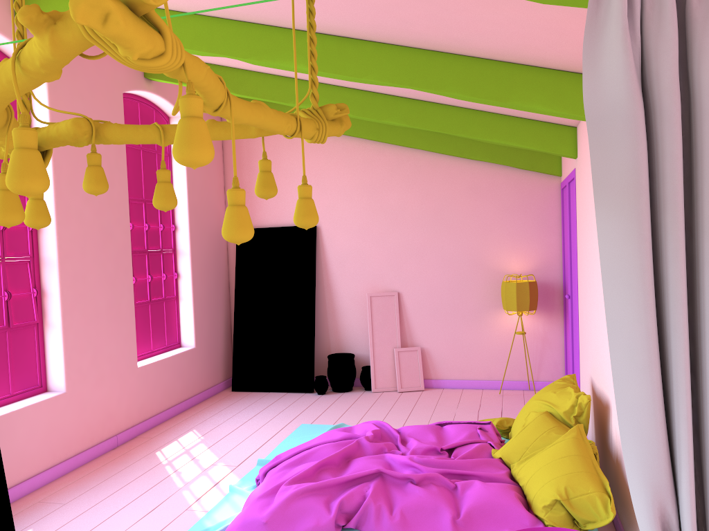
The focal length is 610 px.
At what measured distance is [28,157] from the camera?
155 centimetres

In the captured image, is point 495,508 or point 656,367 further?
point 495,508

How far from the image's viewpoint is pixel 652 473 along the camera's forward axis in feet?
6.27

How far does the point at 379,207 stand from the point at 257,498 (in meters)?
4.81

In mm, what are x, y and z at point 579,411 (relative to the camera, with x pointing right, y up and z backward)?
(1557, -963, -4243)

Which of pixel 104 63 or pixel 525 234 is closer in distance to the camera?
pixel 104 63

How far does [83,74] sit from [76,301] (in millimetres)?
2140

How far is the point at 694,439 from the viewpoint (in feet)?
6.38

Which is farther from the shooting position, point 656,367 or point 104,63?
point 104,63

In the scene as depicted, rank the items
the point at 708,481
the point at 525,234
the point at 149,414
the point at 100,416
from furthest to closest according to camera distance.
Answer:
the point at 525,234, the point at 149,414, the point at 100,416, the point at 708,481

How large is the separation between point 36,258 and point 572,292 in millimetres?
5347

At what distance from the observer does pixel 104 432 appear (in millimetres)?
5949

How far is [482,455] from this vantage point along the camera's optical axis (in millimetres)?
4431

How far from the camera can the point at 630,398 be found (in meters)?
1.94

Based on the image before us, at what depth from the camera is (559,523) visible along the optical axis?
3.44 m

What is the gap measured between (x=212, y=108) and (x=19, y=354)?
4.28 meters

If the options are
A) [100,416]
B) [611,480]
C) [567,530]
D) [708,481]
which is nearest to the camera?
[708,481]

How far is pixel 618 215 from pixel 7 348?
4965 mm

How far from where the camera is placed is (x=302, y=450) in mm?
4845

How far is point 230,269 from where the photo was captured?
8.66m

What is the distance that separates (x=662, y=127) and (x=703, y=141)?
12cm

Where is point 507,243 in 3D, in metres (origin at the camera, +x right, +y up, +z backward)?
(1.92, 0.36, -7.73)

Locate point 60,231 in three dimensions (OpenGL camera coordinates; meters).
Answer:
(-2.60, 0.36, -5.44)
